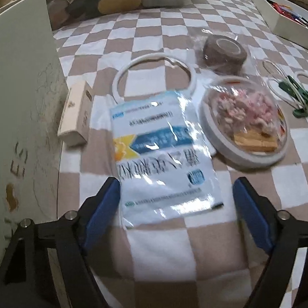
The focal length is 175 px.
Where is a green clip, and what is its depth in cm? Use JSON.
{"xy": [305, 98], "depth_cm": 16.0}
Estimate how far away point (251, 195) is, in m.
0.09
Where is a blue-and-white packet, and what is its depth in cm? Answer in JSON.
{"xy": [160, 154], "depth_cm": 11.7}
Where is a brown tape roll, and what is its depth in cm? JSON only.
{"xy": [224, 53], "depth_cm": 16.3}
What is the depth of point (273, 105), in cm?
13.8
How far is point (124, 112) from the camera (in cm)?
13.3
